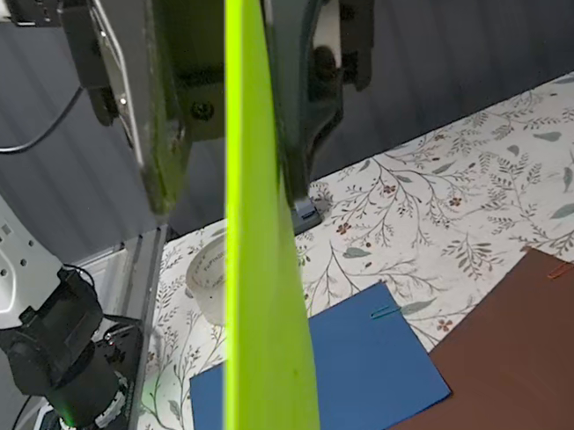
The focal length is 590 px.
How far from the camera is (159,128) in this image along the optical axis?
0.467ft

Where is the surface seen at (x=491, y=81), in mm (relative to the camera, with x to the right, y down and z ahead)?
(277, -172, 804)

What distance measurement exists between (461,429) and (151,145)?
0.368 m

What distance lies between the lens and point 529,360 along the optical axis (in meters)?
0.455

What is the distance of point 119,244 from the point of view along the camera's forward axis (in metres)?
0.888

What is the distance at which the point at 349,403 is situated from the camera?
0.487 m

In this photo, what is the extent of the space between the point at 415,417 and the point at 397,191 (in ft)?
0.980

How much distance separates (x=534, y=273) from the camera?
51.9cm

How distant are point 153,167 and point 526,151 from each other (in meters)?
0.597

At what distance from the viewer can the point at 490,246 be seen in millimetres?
564

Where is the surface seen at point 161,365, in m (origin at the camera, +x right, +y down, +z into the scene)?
(-0.132, 0.144, 0.622)

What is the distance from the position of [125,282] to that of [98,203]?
0.140m

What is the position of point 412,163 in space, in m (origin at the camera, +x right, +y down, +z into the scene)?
(0.153, -0.061, 0.732)

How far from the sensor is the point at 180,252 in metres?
0.786

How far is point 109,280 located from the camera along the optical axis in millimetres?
813

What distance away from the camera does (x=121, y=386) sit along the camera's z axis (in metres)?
0.597
